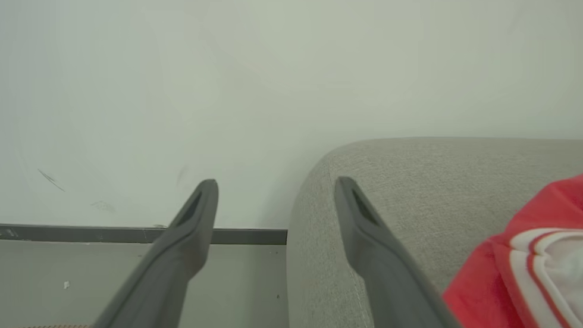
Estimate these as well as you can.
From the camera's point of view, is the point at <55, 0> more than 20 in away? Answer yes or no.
no
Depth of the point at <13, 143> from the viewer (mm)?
It's about 456 mm away.
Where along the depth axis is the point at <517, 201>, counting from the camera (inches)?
Roughly 9.8 in.
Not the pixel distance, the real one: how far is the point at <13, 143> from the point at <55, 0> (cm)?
I get 27.0 cm.
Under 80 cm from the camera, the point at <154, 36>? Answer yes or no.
yes
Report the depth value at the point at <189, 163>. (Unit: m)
Around 0.501 m.
